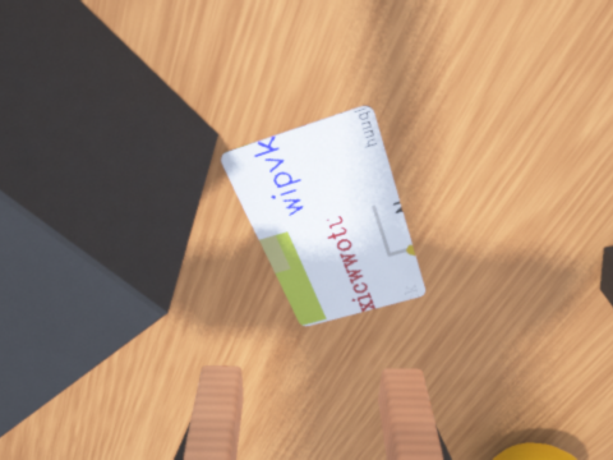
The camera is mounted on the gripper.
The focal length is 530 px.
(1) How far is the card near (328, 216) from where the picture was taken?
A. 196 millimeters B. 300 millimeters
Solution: A
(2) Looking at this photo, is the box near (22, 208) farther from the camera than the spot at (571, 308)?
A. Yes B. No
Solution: B
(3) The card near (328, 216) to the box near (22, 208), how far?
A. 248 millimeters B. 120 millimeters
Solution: B
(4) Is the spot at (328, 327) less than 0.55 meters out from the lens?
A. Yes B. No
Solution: A
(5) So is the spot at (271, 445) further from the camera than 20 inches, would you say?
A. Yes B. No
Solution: B
